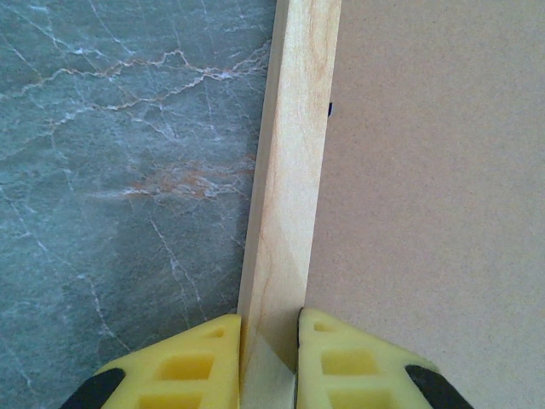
### the depth at the spot at <347, 307>?
10.8 centimetres

### how far is it the spot at <197, 346> to the spot at <52, 233>
4.9 centimetres

### Compared to the spot at <96, 175>, how much farther from the lens is the spot at <465, 352>?
3.4 centimetres

### Give me the range from the camera to the spot at <54, 25>.
8.5 centimetres

